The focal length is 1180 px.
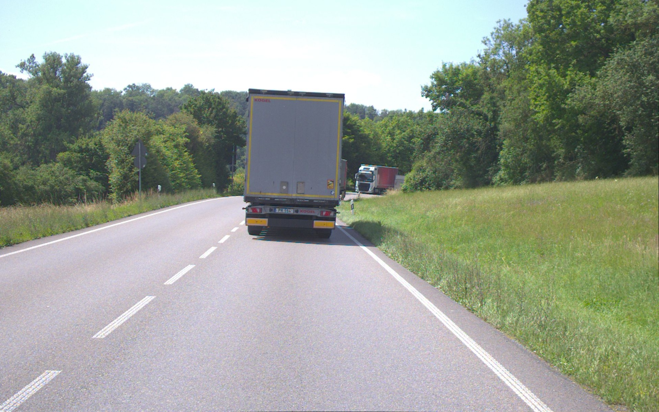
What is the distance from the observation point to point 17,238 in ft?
81.2

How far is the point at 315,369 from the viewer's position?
30.9 feet

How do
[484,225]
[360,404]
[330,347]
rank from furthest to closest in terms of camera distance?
[484,225] → [330,347] → [360,404]

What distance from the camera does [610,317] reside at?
44.5 feet

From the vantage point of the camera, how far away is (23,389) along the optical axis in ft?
27.4

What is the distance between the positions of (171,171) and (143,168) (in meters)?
3.51

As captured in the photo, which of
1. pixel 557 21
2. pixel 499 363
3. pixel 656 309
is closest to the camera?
pixel 499 363

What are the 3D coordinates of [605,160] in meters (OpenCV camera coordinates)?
(18.55, -2.74, 78.47)

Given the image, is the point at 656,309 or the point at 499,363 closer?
the point at 499,363

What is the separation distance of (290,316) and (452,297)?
10.8 feet

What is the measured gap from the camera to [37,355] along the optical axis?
9872mm

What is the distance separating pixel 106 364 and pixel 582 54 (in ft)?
233

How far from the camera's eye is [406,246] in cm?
2640

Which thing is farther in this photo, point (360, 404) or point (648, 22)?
point (648, 22)

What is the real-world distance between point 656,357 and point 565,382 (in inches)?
46.2

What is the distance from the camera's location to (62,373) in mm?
9059

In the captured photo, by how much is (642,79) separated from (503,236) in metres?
38.2

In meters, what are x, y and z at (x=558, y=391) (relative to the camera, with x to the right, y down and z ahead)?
(1.71, 1.39, 8.69)

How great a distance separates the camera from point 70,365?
9413 millimetres

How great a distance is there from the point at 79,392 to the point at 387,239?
22.7 meters

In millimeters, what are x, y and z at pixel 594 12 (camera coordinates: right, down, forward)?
(16517, -11634, 72650)

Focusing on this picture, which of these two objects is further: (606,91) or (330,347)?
(606,91)

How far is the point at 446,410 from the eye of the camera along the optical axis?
780 cm
